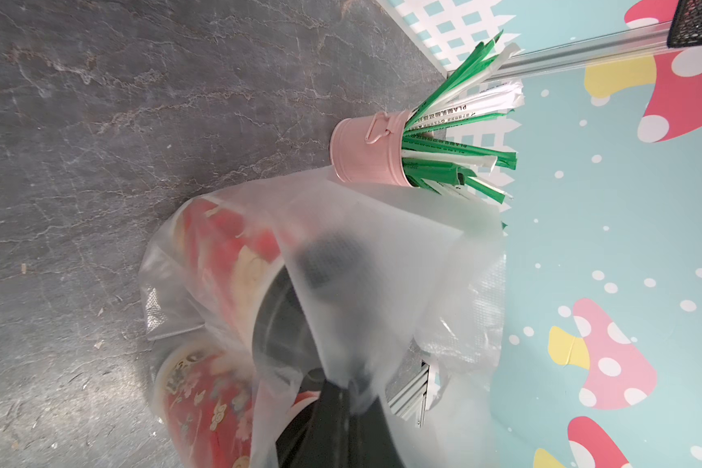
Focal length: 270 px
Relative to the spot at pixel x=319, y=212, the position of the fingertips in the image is lower.
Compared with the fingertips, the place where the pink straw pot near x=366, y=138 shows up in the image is higher.
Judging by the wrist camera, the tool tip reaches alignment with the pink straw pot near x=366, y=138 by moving up.
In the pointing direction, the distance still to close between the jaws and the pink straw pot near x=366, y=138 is 284 mm.
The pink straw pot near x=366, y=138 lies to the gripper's right.
